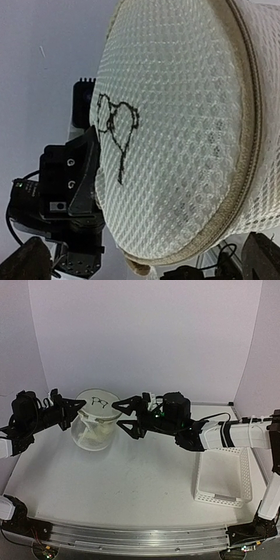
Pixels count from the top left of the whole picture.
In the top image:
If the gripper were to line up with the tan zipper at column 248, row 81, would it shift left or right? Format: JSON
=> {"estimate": "right"}
